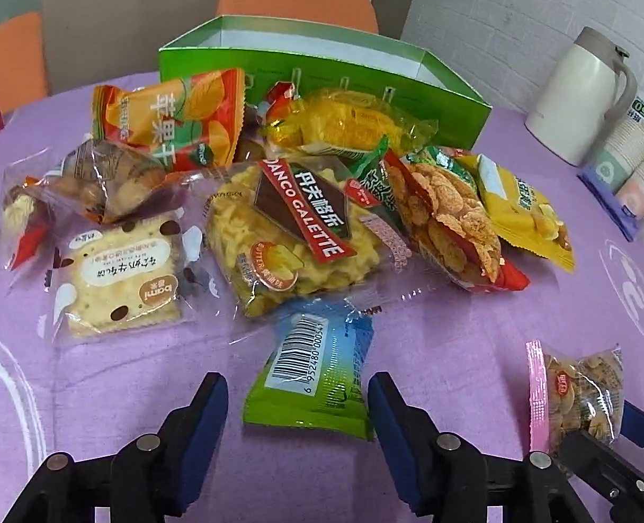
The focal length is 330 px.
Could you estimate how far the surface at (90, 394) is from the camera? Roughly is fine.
Approximately 10 cm.
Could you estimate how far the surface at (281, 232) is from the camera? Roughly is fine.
Approximately 14 cm.
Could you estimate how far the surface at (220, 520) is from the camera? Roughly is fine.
Approximately 9 cm.
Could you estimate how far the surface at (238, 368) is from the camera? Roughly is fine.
Approximately 13 cm.
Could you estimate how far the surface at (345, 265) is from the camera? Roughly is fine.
Approximately 14 cm.
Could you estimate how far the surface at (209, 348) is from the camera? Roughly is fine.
Approximately 13 cm.
